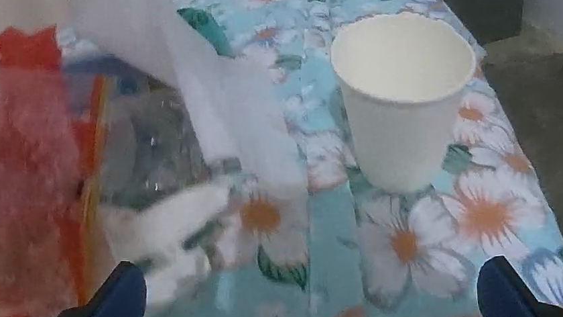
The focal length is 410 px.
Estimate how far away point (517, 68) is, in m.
1.08
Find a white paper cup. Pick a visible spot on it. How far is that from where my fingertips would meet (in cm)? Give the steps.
Where the fingertips would meet: pixel (311, 266), depth ≈ 12.9 cm
White paper cup: pixel (403, 70), depth ≈ 20.4 cm
Forward = object depth − fingertip depth = 20.4 − 12.9 = 7.5 cm
Right of the fingertips ≈ 4.8 cm
Down from the fingertips ≈ -7.8 cm
Straight-line distance = √(forward² + right² + down²) = √(7.5² + 4.8² + (-7.8)²) = 11.8 cm
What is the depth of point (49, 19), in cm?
106.8
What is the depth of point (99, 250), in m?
0.19
